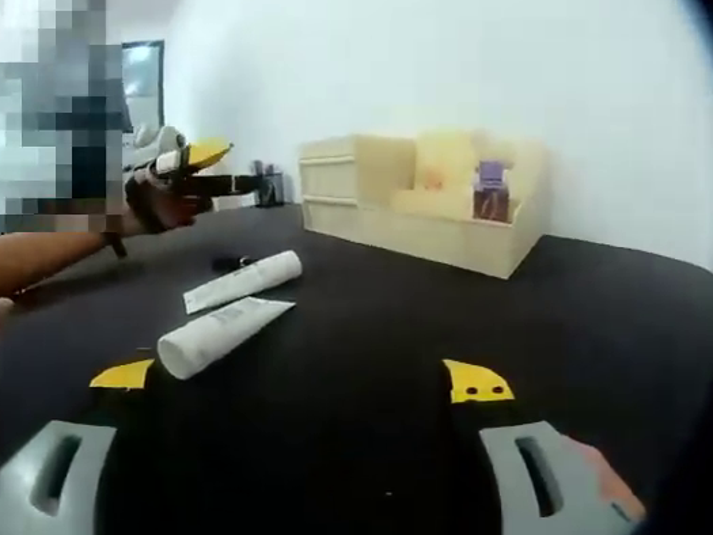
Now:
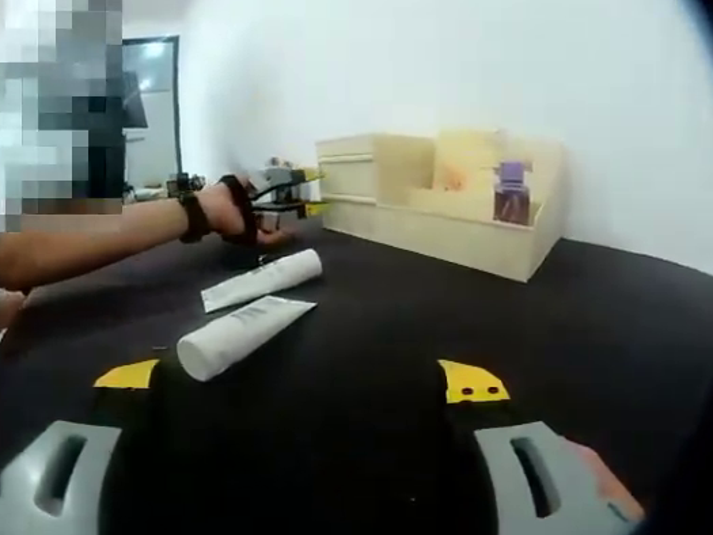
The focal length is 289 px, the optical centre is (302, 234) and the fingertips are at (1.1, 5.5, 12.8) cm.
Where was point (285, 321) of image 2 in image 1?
[263, 320]
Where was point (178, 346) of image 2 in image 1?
[159, 346]
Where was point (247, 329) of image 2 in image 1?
[226, 329]
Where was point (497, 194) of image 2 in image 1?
[477, 193]
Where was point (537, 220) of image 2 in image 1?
[516, 217]
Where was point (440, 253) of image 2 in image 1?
[420, 251]
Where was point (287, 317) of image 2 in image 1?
[265, 317]
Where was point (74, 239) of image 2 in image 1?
[60, 240]
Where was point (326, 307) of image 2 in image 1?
[305, 307]
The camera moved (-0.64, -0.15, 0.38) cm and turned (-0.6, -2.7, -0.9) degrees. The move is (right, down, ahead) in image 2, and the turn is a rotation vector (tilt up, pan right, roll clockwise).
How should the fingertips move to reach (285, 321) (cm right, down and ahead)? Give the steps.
Same point in image 1: (263, 320)
Lens distortion: small
With the camera's turn undone = (263, 320) rotated by (0.6, 2.7, 0.9) degrees = (276, 316)
Disparity in x = 276 - 285 = -9 px, too small to triangulate
Estimated depth ≈ 19.1 cm
Right of the camera ≈ -1.2 cm
Down from the camera ≈ 6.0 cm
Offset = (right, down, depth) - fingertips = (-1.2, 6.0, 19.1) - (1.1, 5.5, 12.8) = (-2.3, 0.5, 6.3) cm
Between the fingers? no
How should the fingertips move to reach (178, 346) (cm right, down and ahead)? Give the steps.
Same point in image 1: (159, 346)
Lens distortion: too large to triangulate
Estimated depth ≈ 14.0 cm
Right of the camera ≈ -6.8 cm
Down from the camera ≈ 6.2 cm
Offset = (right, down, depth) - fingertips = (-6.8, 6.2, 14.0) - (1.1, 5.5, 12.8) = (-7.9, 0.7, 1.2) cm
Between the fingers? no
